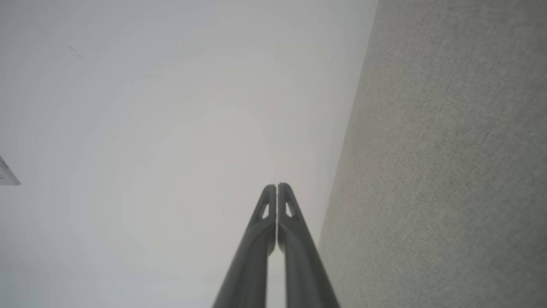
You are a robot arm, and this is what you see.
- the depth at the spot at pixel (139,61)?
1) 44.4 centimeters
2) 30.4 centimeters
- 1
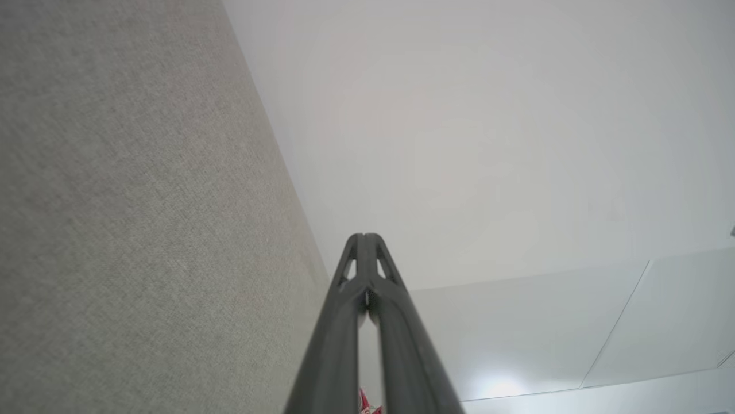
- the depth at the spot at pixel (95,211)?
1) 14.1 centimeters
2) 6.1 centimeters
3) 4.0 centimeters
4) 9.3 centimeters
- 1
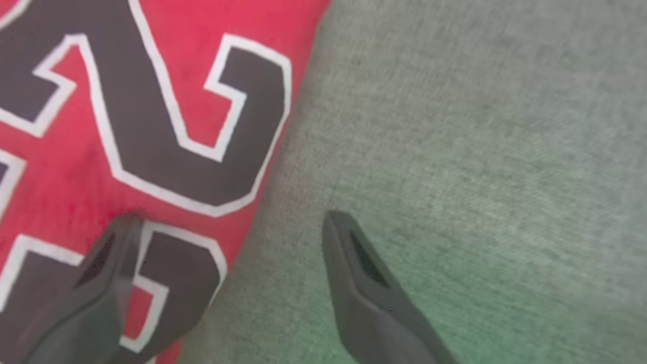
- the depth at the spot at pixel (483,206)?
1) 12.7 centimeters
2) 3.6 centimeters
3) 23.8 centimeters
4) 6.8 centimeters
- 1
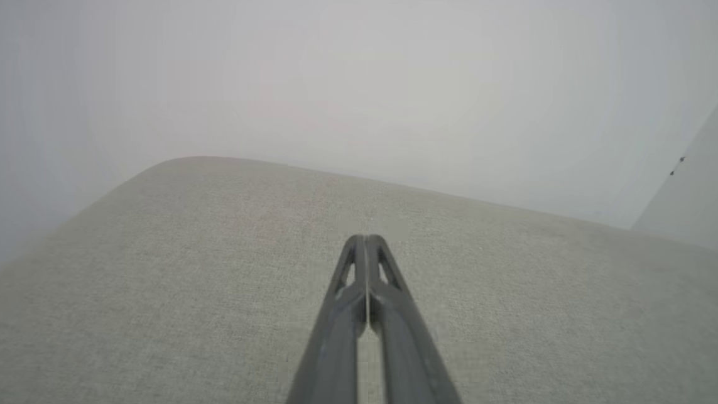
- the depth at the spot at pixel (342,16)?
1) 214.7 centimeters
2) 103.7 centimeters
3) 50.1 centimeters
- 3
